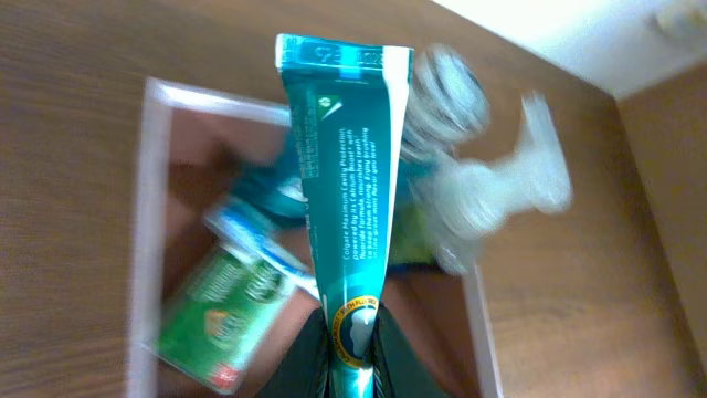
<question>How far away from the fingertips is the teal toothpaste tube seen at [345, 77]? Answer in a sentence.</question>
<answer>The straight-line distance between the gripper tips and the teal toothpaste tube seen at [345, 77] is 2.5 inches.</answer>
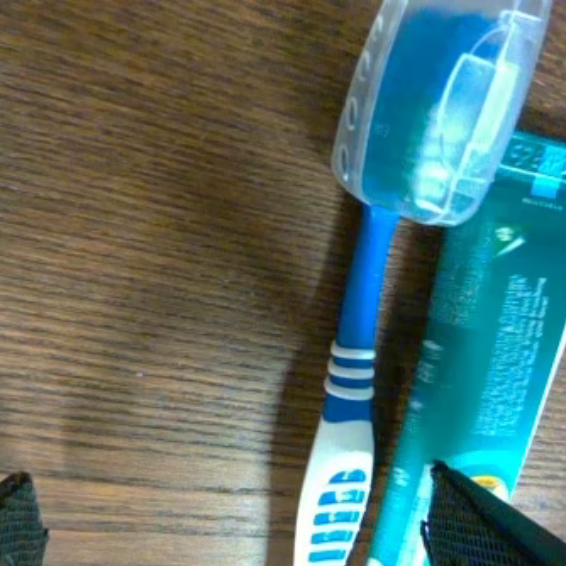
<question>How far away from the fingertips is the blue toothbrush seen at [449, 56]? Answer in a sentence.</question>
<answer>The straight-line distance between the gripper tips and the blue toothbrush seen at [449, 56] is 3.0 inches.</answer>
